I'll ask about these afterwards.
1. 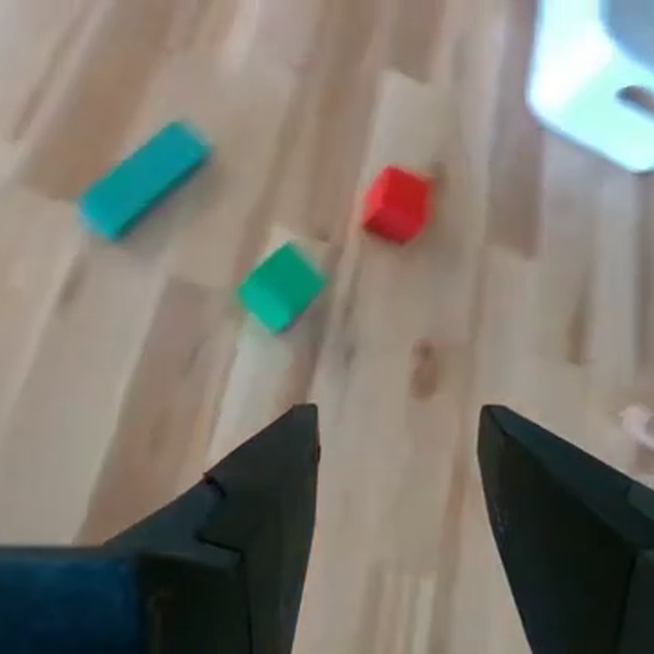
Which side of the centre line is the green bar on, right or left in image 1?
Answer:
left
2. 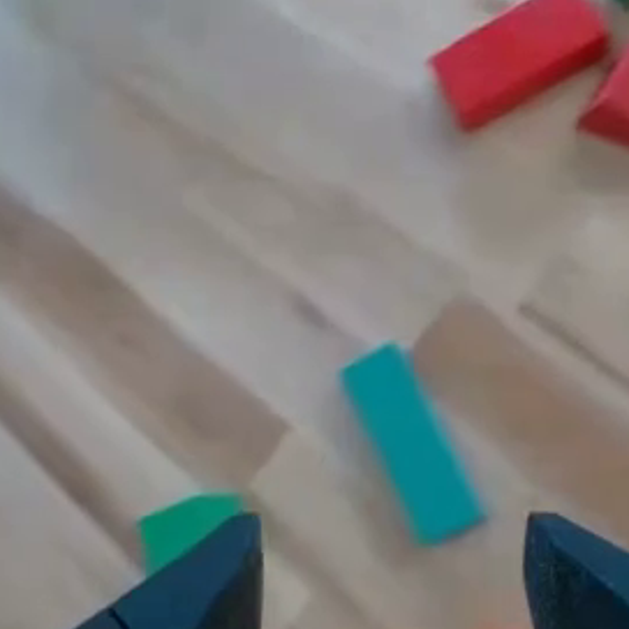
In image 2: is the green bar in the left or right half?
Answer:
right
